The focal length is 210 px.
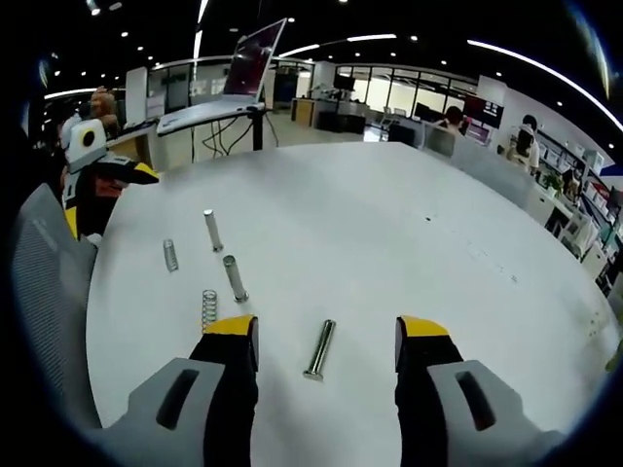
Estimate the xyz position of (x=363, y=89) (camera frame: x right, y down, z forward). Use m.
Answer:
(1.262, -4.028, 4.894)

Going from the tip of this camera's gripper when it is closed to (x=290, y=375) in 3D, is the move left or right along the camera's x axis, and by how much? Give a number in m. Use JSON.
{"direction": "left", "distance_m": 0.029}

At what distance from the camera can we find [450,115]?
161.9 centimetres

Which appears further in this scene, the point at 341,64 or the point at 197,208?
the point at 341,64

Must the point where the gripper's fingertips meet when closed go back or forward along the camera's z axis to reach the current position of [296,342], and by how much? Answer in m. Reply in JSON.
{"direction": "forward", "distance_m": 0.042}

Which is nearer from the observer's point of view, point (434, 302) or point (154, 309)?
point (154, 309)

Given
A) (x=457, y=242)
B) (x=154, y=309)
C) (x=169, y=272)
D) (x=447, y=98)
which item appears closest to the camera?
(x=154, y=309)

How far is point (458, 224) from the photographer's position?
372 millimetres

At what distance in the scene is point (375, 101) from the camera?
4.879 m

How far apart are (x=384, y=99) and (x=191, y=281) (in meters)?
6.096

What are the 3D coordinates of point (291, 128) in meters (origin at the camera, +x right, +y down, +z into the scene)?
(-0.655, -2.321, 4.352)

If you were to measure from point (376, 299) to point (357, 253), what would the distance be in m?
0.074

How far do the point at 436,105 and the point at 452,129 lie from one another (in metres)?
3.390

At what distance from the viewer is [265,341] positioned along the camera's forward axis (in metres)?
0.164

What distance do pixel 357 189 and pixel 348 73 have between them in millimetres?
6450

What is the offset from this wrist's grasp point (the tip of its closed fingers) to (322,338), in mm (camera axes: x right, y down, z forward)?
(-1, 38, 45)

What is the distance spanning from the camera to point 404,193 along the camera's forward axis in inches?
17.91

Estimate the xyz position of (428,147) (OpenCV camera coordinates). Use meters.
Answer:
(1.206, -0.907, 1.932)

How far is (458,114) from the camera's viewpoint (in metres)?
1.558

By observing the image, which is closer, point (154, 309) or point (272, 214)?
point (154, 309)

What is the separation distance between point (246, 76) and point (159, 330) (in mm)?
598

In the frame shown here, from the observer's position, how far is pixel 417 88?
157.73 inches

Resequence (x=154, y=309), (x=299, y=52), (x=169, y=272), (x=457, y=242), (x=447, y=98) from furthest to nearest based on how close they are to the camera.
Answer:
1. (x=299, y=52)
2. (x=447, y=98)
3. (x=457, y=242)
4. (x=169, y=272)
5. (x=154, y=309)

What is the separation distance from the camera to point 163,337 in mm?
140

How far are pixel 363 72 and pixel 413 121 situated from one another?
2325mm

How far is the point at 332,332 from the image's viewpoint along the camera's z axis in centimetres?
17.8

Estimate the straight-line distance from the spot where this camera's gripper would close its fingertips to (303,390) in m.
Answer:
0.073
